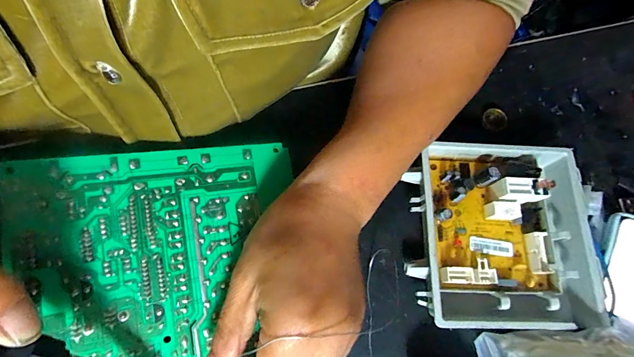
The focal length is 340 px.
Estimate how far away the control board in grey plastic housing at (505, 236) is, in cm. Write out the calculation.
Edges: (405, 264), (601, 264)
Real span ≈ 13.5 cm
Span in pixels = 601 - 405 = 196 px
Distance from the camera = focal length · real span / span in pixels = 340 · 13.5 / 196 = 23.4 cm
